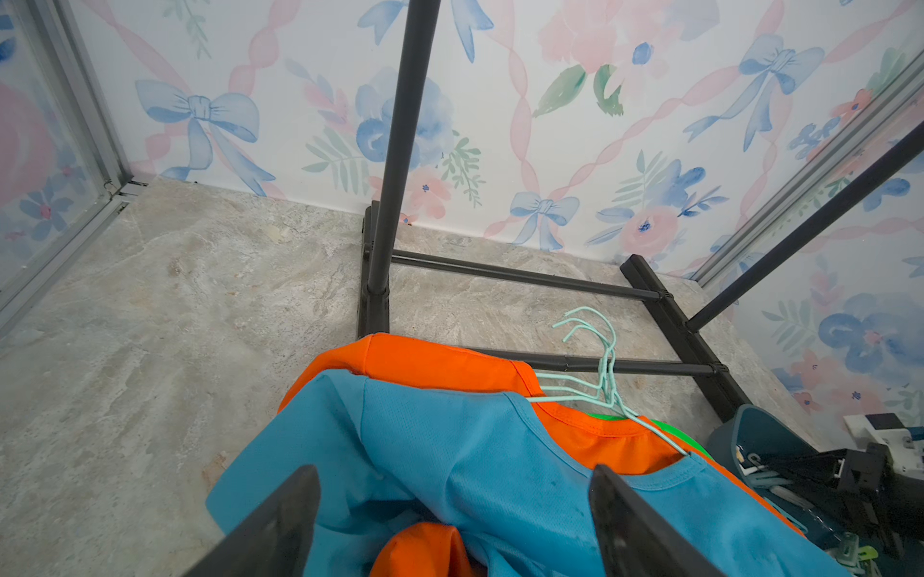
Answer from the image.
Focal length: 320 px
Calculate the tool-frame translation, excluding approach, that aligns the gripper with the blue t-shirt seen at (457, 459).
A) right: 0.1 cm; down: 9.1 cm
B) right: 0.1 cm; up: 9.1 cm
A) right: 0.1 cm; down: 9.1 cm
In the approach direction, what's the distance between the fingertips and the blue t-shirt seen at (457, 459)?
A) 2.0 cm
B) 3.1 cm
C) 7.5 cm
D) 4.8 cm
C) 7.5 cm
